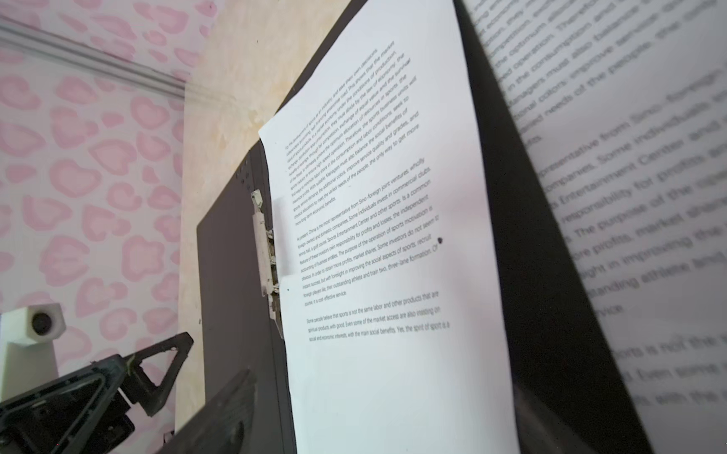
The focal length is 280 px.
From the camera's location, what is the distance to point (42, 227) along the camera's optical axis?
1.749 ft

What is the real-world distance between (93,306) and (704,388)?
0.800 metres

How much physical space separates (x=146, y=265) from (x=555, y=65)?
2.517ft

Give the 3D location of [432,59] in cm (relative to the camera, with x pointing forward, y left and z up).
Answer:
(15.0, -3.7, 8.5)

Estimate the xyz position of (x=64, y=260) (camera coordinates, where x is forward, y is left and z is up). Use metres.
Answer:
(0.547, 0.564, -0.059)

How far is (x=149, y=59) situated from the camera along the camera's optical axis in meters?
0.607

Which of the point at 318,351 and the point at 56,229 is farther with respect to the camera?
the point at 56,229

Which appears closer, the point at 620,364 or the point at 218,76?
the point at 620,364

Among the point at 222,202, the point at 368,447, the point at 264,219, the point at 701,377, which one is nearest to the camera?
the point at 701,377

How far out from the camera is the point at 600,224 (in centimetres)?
9.6

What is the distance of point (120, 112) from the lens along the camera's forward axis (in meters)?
0.623

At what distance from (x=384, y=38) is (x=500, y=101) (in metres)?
0.094

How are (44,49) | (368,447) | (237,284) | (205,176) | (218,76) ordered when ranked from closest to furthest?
1. (368,447)
2. (237,284)
3. (218,76)
4. (205,176)
5. (44,49)

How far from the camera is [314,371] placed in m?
0.216

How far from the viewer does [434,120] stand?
0.147 meters

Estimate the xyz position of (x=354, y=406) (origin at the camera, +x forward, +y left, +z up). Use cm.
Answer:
(18.3, 0.6, -10.8)

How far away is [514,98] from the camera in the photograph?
0.118 meters

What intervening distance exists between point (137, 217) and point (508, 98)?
2.465ft

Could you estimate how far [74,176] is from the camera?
56.7cm

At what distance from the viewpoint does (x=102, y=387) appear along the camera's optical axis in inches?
8.19

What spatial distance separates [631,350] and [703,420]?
20mm

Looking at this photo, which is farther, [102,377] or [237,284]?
[237,284]

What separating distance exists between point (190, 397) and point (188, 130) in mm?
474
